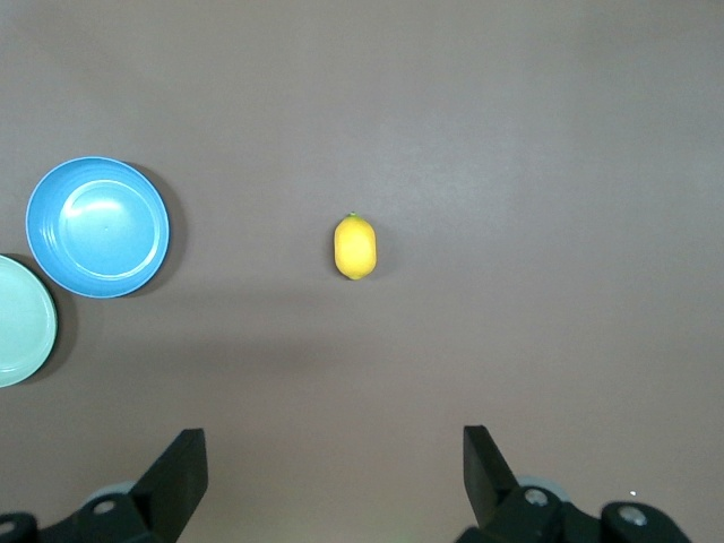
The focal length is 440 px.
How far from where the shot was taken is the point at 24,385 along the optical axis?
0.653 metres

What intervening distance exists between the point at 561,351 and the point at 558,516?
24.53 inches

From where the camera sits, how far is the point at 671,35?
61.7 cm

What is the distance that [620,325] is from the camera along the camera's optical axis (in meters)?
0.660

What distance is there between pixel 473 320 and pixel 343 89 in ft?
1.261

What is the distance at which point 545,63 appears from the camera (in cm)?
61.9

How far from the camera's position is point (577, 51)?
0.618 m

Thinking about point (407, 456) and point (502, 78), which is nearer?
point (502, 78)

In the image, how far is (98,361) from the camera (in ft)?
2.137

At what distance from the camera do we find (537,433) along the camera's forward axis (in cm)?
67.5

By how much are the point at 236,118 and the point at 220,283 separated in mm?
238

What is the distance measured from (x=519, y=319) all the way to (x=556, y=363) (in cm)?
9.1

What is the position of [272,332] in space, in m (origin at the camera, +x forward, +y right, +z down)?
(0.651, -0.138, 0.087)

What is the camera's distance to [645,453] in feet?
2.239

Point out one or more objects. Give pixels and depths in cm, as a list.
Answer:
- table [334, 458]: 67.4 cm

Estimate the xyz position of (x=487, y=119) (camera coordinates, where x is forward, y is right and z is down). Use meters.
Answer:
(0.625, 0.175, -0.221)
